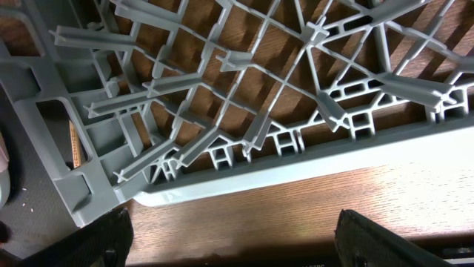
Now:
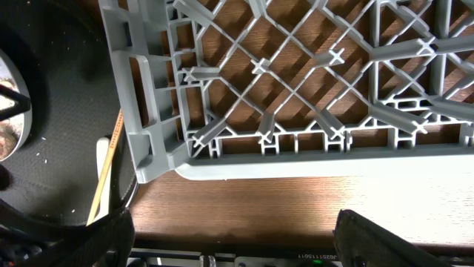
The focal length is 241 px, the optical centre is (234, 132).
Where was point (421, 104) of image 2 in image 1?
[371, 86]
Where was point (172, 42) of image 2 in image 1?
[103, 73]
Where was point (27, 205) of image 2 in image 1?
[28, 253]
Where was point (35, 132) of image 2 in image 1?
[16, 185]
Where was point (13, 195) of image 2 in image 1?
[14, 245]
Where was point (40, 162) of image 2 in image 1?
[28, 212]
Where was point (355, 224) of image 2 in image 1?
on the gripper
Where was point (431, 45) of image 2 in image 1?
[365, 16]
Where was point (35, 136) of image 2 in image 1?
[17, 189]
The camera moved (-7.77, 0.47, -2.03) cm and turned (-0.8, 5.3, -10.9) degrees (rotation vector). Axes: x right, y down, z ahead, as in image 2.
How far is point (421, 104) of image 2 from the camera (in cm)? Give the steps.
Match in image 1: (371, 86)
Lens distortion: small
Without the rotation = (371, 86) rotated by (0.8, -5.3, 10.9) degrees = (349, 108)
Shift in x = 349 - 421 = -72 px
Pixels from centre = 349 - 234 = 115 px
Depth = (focal length · move right - pixels from centre · move ahead) / shift = (241 · (-7.77) - 115 · (-2.03)) / (-72) = (-1872.57 - (-233.45)) / (-72) = -1639.12 / (-72) = 22.8 cm
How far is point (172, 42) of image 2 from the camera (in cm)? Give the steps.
Match in image 1: (103, 73)
Lens distortion: small
Without the rotation = (103, 73) rotated by (0.8, -5.3, 10.9) degrees = (87, 39)
Shift in x = 87 - 172 = -85 px
Pixels from centre = 87 - 234 = -147 px
Depth = (focal length · move right - pixels from centre · move ahead) / shift = (241 · (-7.77) - (-147) · (-2.03)) / (-85) = (-1872.57 - 298.41) / (-85) = -2170.98 / (-85) = 25.5 cm
